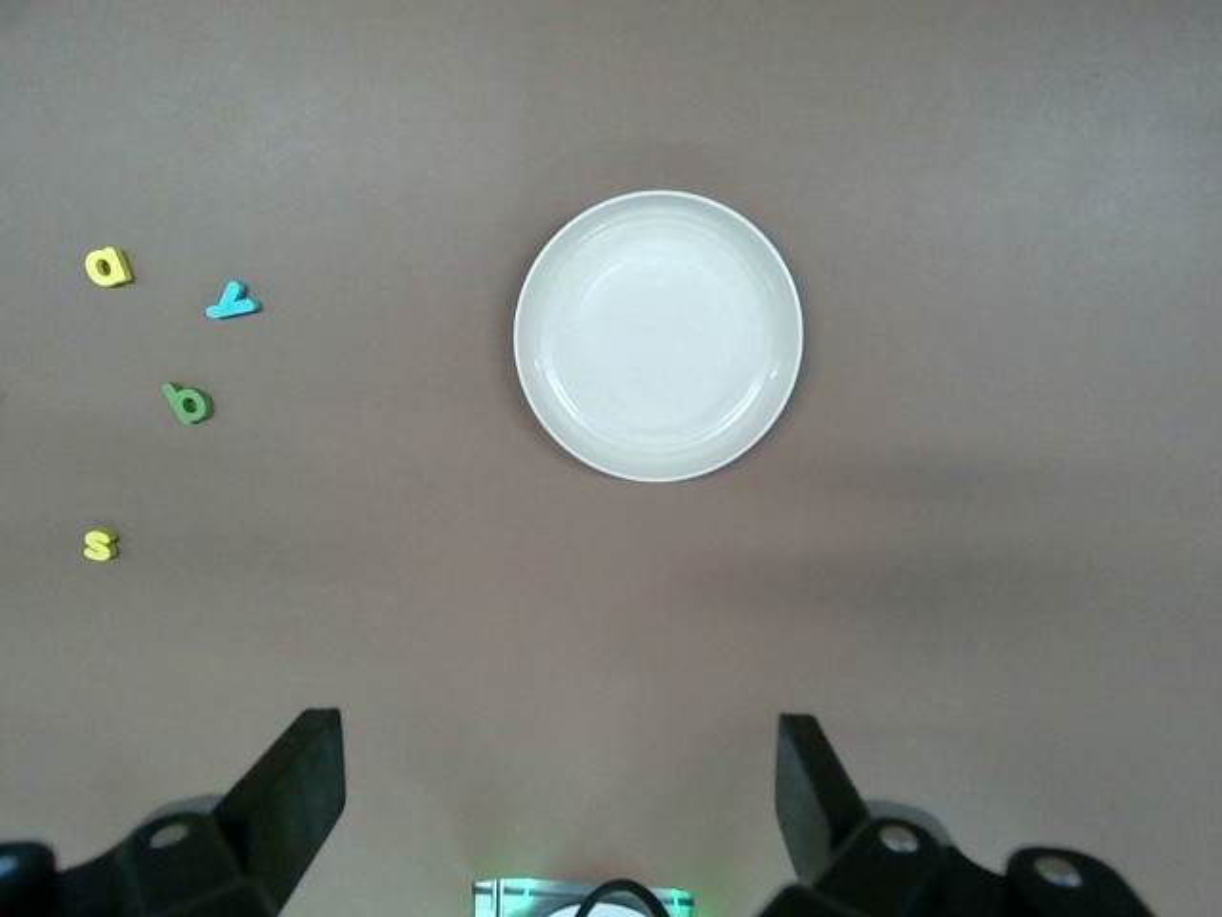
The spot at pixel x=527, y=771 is 0 in above the tabletop.
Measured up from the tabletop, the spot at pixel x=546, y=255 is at 1 in.
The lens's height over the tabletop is 21 in.
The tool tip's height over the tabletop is 15 in.
